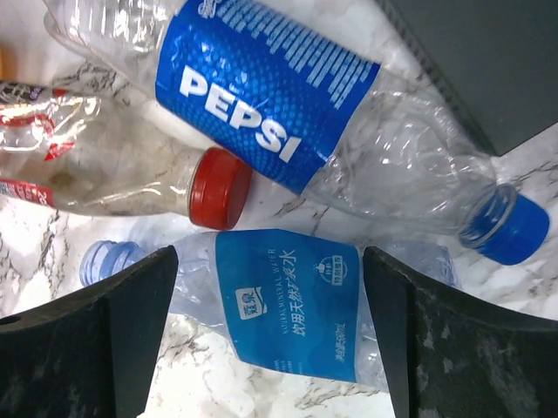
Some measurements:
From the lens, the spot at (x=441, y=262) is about 6.4 inches away.
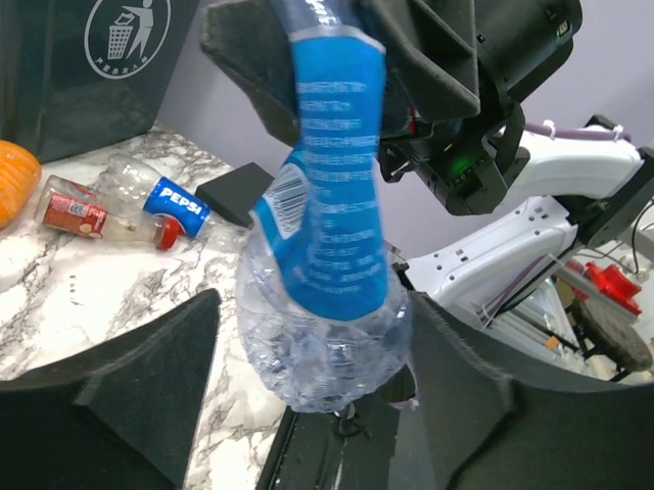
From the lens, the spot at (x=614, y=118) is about 24.1 inches away.
